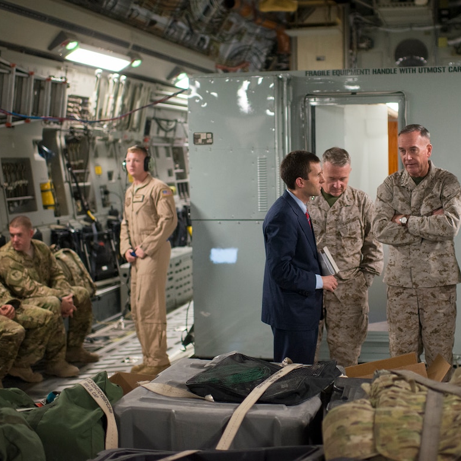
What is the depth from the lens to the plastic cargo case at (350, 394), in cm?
240.0
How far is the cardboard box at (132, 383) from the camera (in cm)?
291.0
